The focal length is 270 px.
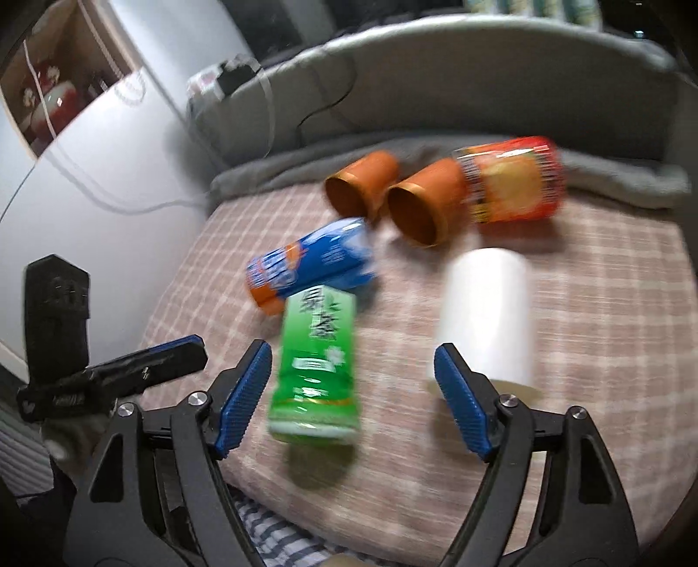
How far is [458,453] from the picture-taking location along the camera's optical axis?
15.0 centimetres

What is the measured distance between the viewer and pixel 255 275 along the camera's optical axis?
24.7 centimetres

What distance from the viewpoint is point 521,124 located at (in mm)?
249

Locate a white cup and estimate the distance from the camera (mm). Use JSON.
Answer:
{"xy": [486, 318], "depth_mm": 136}

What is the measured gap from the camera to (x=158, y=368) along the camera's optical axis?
11.3 centimetres

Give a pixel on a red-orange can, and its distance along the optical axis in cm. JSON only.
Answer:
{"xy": [513, 183], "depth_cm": 19.2}

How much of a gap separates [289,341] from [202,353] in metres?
0.070

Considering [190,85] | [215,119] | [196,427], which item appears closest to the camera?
[196,427]

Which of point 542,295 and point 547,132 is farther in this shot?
point 547,132

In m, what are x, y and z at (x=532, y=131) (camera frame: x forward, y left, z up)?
(0.250, -0.232, 0.184)

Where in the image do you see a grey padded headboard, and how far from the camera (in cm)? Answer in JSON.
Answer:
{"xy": [480, 65], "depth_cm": 21.0}

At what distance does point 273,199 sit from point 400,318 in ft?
1.046

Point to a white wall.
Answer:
(87,196)

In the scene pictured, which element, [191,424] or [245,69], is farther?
[245,69]

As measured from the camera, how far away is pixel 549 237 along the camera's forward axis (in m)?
0.217

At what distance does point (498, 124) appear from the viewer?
0.872 ft

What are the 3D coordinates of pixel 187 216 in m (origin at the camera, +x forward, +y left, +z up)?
(0.521, 0.371, 0.135)

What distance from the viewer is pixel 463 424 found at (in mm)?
79

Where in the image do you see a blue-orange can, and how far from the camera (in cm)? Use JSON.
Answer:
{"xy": [306, 266], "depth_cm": 23.7}

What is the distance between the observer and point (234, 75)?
0.340 meters

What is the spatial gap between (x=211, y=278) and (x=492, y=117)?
1.507ft

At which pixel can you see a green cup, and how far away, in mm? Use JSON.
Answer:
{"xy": [315, 363], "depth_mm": 174}

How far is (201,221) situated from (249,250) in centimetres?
28.4
